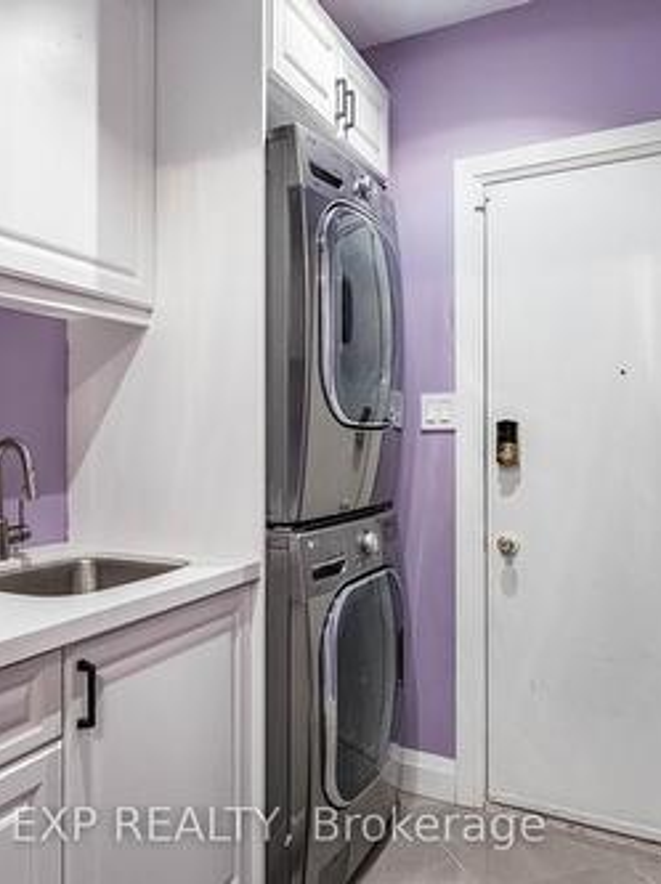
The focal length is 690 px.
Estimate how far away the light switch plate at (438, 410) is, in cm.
238.4
